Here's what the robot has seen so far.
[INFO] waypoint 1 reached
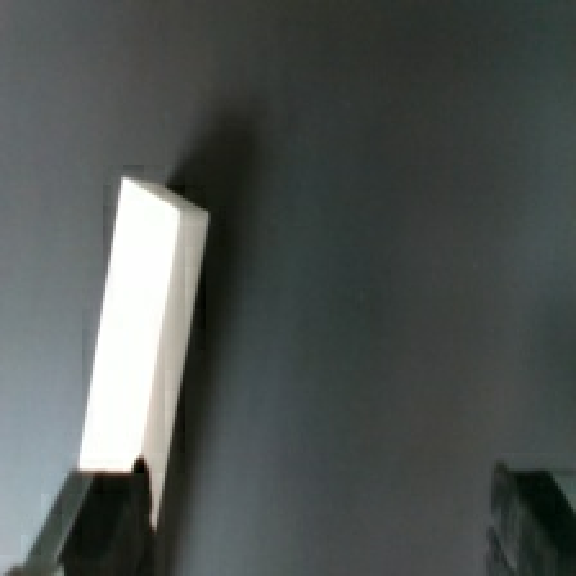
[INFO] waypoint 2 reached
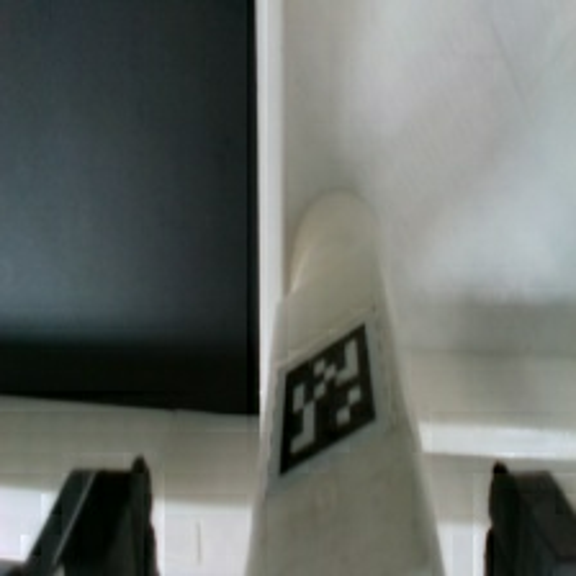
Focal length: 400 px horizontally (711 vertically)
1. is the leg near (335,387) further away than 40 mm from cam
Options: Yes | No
Yes
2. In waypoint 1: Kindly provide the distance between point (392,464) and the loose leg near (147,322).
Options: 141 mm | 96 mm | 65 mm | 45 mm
96 mm
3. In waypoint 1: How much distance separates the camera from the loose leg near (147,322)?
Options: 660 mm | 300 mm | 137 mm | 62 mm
137 mm
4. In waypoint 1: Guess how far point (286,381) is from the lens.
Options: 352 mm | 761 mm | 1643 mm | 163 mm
163 mm
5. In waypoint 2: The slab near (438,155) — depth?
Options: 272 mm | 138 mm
138 mm
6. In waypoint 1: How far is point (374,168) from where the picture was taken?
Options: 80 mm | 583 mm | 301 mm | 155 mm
155 mm
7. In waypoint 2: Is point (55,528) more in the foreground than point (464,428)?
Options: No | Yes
Yes
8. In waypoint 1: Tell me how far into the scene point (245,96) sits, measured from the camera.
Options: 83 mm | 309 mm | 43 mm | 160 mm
160 mm
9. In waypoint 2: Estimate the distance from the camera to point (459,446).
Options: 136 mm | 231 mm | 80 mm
136 mm
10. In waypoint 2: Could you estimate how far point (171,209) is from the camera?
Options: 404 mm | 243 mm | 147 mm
147 mm
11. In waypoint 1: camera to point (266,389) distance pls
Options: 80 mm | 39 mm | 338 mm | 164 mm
164 mm
